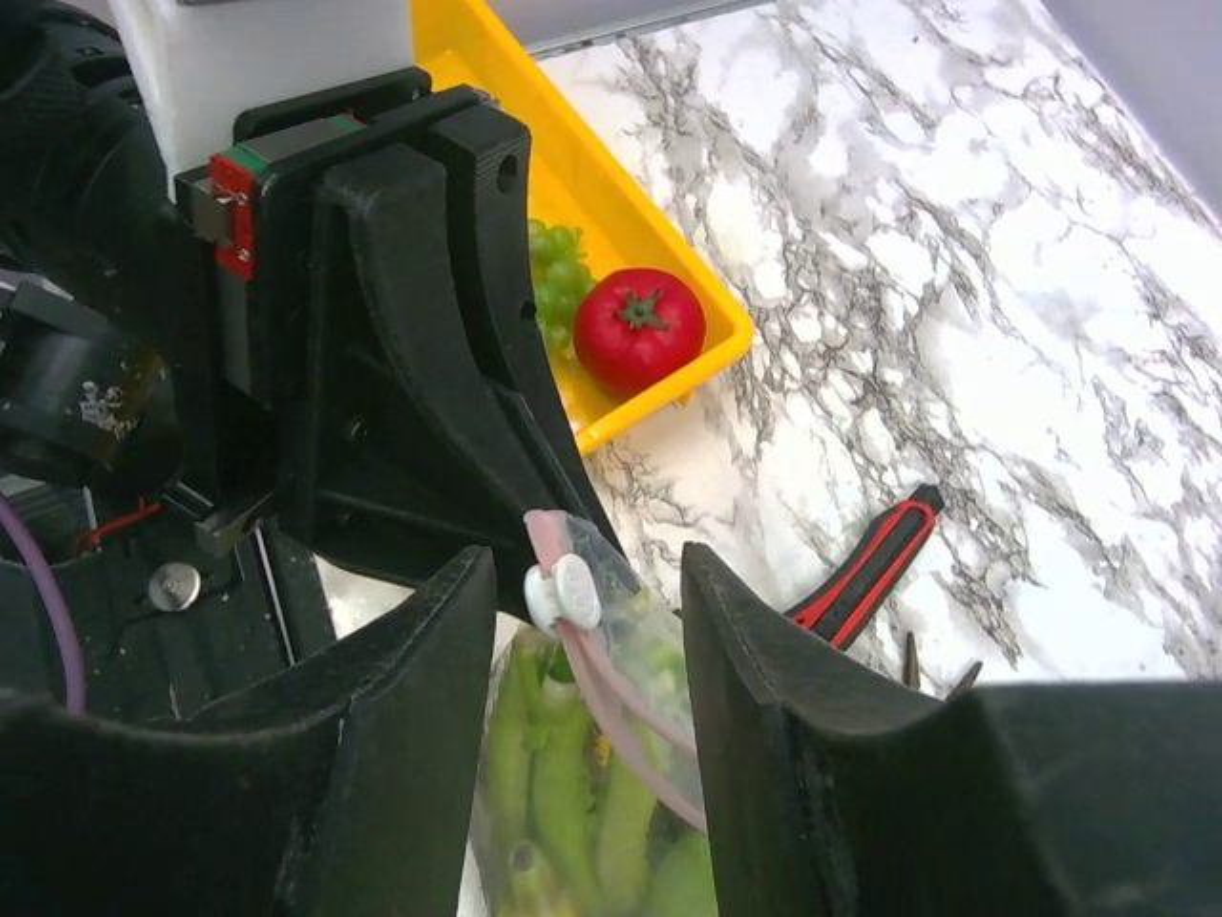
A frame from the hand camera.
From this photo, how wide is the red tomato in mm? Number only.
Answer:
79
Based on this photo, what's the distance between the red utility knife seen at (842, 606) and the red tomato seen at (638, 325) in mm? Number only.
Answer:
207
